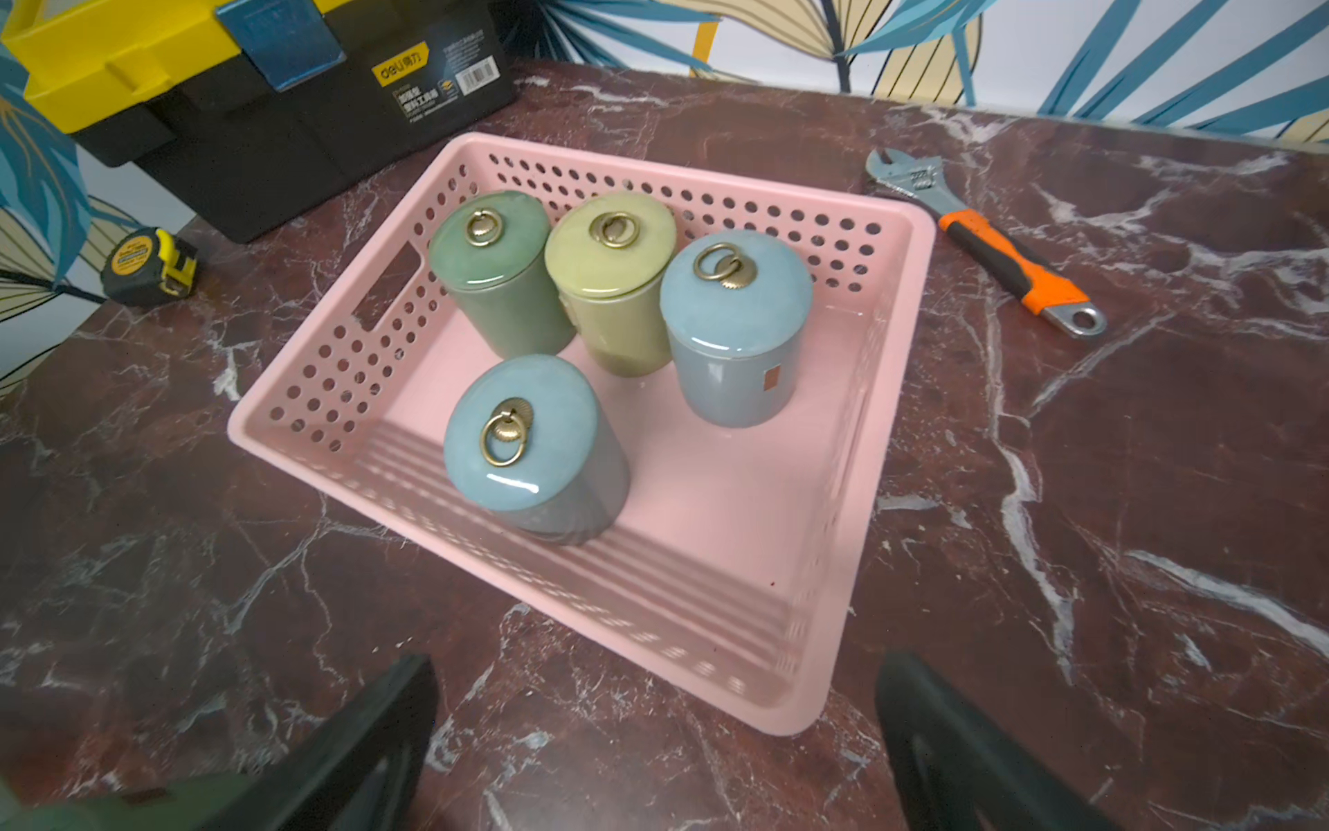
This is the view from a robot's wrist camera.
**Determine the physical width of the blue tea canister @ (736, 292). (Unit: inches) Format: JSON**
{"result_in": 2.8}

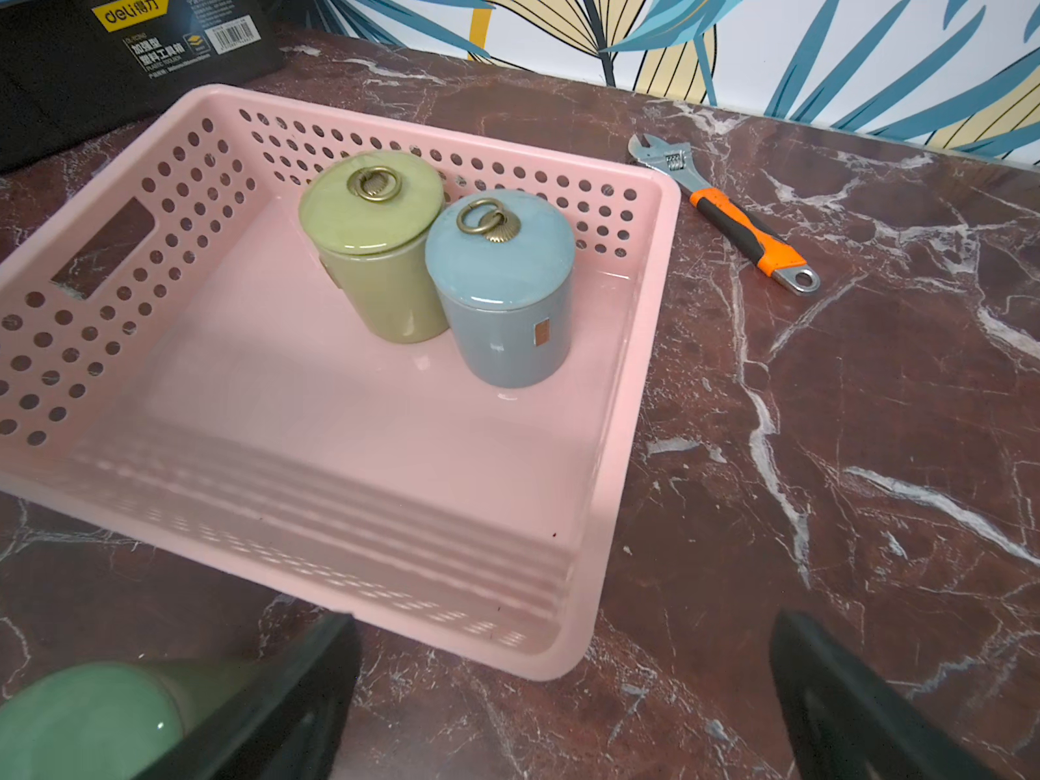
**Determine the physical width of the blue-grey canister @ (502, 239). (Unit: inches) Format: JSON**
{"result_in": 2.7}

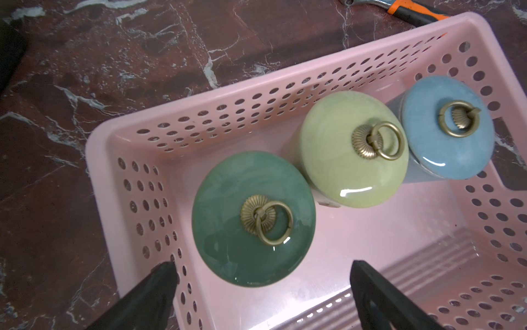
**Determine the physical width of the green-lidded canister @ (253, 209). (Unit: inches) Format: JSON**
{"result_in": 3.1}

